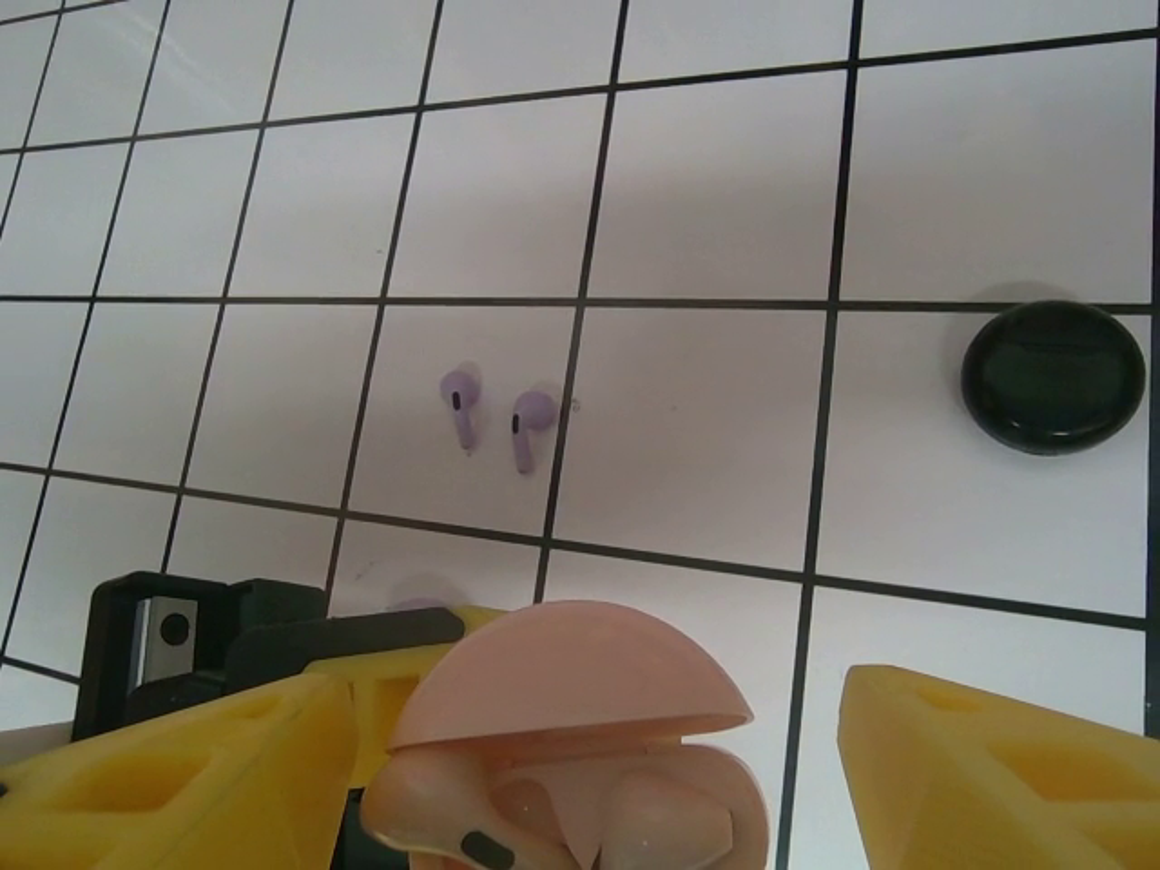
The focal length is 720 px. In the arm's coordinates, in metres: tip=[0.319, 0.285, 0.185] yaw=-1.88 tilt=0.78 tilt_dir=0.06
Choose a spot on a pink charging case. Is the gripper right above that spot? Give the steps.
Pink charging case: at (571, 696)
Where the gripper would land: (595, 706)
Error right in the picture ≈ -0.002 m
Error up in the picture ≈ 0.002 m
Picture right, in the arm's axes = (cos(yaw), sin(yaw)) = (cos(-1.88), sin(-1.88)) = (-0.304, -0.953)
Picture up, in the arm's axes = (-sin(yaw), cos(yaw)) = (0.953, -0.304)
Move = error right × picture right + error up × picture up = -0.002 × (-0.304, -0.953) + 0.002 × (0.953, -0.304) = (0.003, 0.001) m
Target = tip + move = (0.319, 0.285) + (0.003, 0.001) = (0.322, 0.286) m
Distance to move = √(0.003² + 0.001²) = 0.003 m
Lined up (within 0.02 m)? 0.003 < 0.02, so yes
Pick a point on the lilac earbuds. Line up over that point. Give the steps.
Lilac earbuds: at (533, 412)
Where the gripper would land: (595, 706)
Error right in the picture ≈ -0.082 m
Error up in the picture ≈ 0.096 m
Picture right, in the arm's axes = (cos(yaw), sin(yaw)) = (cos(-1.88), sin(-1.88)) = (-0.304, -0.953)
Picture up, in the arm's axes = (-sin(yaw), cos(yaw)) = (0.953, -0.304)
Move = error right × picture right + error up × picture up = -0.082 × (-0.304, -0.953) + 0.096 × (0.953, -0.304) = (0.116, 0.049) m
Target = tip + move = (0.319, 0.285) + (0.116, 0.049) = (0.435, 0.334) m
Distance to move = √(0.116² + 0.049²) = 0.126 m
Already lined up (within 0.02 m)? 0.126 ≥ 0.02, so no
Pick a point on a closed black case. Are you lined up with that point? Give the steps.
Closed black case: at (1055, 376)
Where the gripper would land: (595, 706)
Error right in the picture ≈ 0.097 m
Error up in the picture ≈ 0.083 m
Picture right, in the arm's axes = (cos(yaw), sin(yaw)) = (cos(-1.88), sin(-1.88)) = (-0.304, -0.953)
Picture up, in the arm's axes = (-sin(yaw), cos(yaw)) = (0.953, -0.304)
Move = error right × picture right + error up × picture up = 0.097 × (-0.304, -0.953) + 0.083 × (0.953, -0.304) = (0.050, -0.118) m
Target = tip + move = (0.319, 0.285) + (0.050, -0.118) = (0.369, 0.167) m
Distance to move = √(0.050² + (-0.118)²) = 0.128 m
Lined up (within 0.02 m)? 0.128 ≥ 0.02, so no
